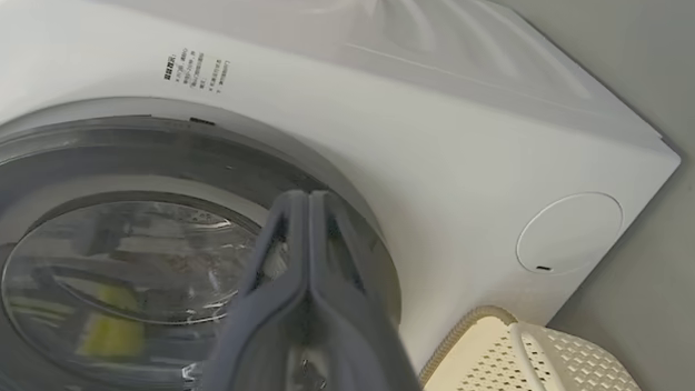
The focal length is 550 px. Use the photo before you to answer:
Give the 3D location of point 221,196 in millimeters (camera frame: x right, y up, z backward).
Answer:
(-99, 0, -430)

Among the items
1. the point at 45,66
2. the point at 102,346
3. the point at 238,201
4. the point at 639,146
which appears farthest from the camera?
the point at 102,346

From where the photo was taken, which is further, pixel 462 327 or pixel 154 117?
pixel 462 327

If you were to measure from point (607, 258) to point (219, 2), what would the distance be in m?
0.486

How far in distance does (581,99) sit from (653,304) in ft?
0.687

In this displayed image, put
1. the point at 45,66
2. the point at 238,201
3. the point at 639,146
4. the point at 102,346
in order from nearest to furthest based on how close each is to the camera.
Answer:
the point at 45,66, the point at 238,201, the point at 639,146, the point at 102,346

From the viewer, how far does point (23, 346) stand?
0.559m

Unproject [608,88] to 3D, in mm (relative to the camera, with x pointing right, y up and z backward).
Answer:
(302, 126, -658)

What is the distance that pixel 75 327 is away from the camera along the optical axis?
59.1 cm

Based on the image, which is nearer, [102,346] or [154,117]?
[154,117]

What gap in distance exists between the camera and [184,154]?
0.391m

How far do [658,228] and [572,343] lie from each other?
154mm

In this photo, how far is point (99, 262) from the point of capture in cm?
54.5

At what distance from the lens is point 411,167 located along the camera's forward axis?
48.7 centimetres

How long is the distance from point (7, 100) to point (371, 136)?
0.284 metres

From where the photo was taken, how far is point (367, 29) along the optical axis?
1.575 feet

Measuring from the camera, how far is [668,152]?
0.533m

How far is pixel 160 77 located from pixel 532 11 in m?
0.631

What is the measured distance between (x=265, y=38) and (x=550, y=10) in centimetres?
54.8

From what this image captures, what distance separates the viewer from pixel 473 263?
1.916ft

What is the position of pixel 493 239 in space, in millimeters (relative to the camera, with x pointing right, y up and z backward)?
(140, -41, -565)

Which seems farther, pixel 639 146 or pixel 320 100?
pixel 639 146

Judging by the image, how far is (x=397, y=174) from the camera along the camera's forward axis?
490 mm
